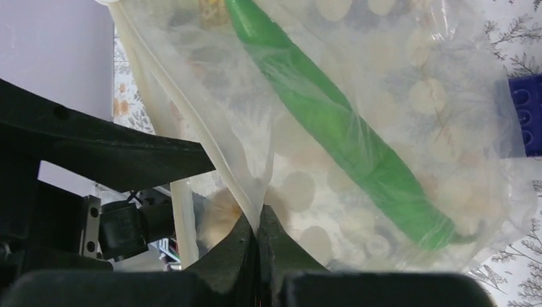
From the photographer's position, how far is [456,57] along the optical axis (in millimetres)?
305

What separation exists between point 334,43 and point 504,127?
0.532ft

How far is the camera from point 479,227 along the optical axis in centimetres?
30.3

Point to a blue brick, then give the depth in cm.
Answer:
(529, 116), 27.5 cm

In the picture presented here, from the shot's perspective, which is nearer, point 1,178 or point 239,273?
point 239,273

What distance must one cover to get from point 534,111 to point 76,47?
766 millimetres

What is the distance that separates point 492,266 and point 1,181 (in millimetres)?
367

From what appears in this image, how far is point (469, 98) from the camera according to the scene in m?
0.30

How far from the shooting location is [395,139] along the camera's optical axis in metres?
0.31

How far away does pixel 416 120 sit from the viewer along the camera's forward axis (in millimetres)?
315

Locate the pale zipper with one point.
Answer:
(184, 111)

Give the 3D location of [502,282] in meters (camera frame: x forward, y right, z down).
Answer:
(0.299, 0.207, 0.116)

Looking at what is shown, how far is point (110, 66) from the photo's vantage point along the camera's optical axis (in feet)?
2.41

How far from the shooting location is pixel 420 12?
31.5 cm

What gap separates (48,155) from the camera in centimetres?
15.0

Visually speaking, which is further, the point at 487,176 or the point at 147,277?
the point at 487,176

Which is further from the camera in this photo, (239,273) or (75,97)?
(75,97)

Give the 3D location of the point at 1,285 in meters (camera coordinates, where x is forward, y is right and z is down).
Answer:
(0.135, -0.114, 0.056)

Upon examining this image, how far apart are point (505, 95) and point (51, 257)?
1.116 feet
